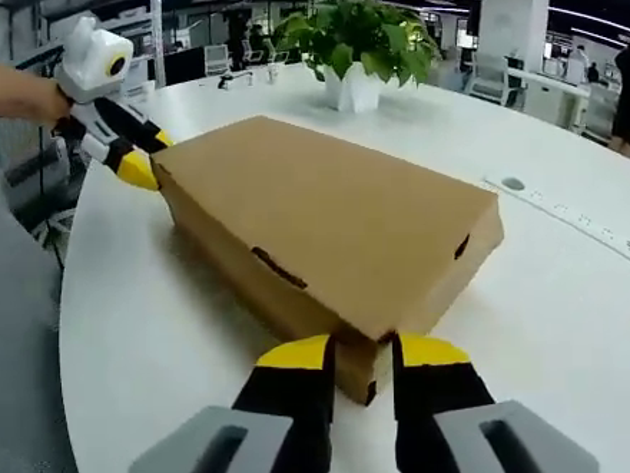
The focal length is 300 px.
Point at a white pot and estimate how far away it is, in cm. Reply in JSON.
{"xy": [354, 93], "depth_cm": 69.2}
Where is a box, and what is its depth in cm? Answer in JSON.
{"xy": [345, 241], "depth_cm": 15.6}
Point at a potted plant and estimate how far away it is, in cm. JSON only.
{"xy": [361, 43], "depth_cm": 59.3}
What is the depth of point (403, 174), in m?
0.219
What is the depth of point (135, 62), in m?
1.566
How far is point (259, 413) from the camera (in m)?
0.060
